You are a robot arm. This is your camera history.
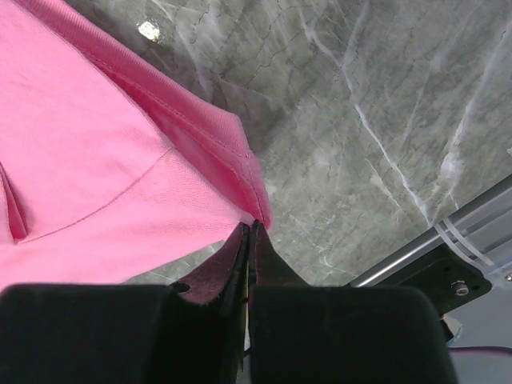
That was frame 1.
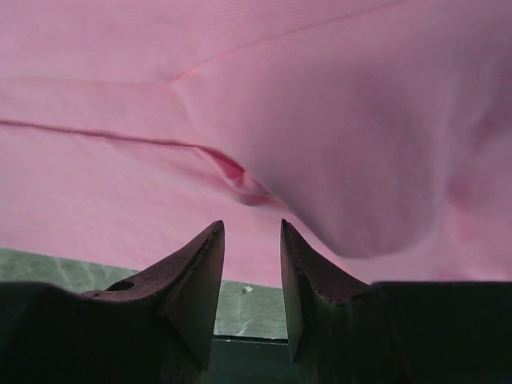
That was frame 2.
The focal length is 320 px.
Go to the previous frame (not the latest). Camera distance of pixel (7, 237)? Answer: 20.0 centimetres or so.
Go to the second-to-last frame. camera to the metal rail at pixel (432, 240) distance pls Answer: 23.0 centimetres, roughly.
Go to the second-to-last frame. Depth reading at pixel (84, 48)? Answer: Somewhere near 13.7 centimetres.
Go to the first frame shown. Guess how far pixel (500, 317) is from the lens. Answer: Maybe 29.3 centimetres.
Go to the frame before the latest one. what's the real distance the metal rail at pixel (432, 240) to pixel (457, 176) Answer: About 5.8 centimetres, straight-line.
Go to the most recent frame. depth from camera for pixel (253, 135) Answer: Close to 13.7 centimetres.
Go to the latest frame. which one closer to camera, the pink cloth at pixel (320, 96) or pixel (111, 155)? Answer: The pink cloth at pixel (320, 96) is closer to the camera.
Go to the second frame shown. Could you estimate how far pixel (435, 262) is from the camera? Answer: I'd say 16.7 centimetres.
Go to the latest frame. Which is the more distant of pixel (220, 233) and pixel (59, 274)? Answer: It would be pixel (59, 274).
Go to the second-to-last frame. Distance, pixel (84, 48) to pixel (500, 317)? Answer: Around 38.6 centimetres.
